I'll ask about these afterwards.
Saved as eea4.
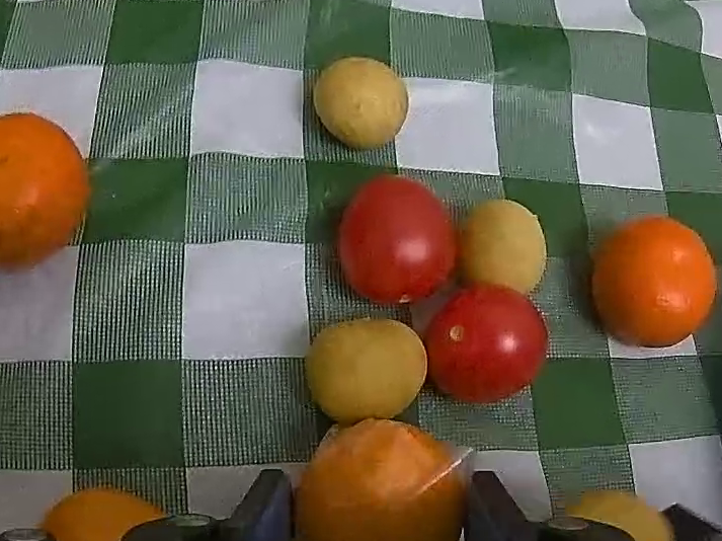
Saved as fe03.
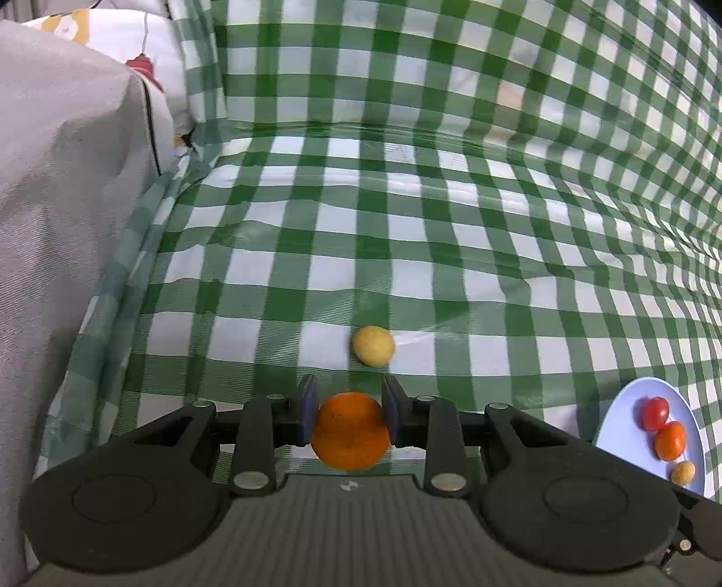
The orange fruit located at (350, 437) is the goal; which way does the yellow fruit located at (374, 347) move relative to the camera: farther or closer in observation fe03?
closer

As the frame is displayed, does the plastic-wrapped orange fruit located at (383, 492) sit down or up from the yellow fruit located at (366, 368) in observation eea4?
down

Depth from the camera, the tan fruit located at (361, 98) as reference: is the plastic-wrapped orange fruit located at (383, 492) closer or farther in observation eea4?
closer

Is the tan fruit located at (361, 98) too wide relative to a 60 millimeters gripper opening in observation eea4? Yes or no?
no

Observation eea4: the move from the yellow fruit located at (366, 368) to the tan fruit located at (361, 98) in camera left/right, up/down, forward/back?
2 millimeters to the left, 70 millimeters up, 28 millimeters forward

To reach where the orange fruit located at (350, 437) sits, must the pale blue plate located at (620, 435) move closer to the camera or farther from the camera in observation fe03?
closer

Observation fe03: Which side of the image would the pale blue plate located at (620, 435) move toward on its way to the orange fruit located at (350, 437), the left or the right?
left

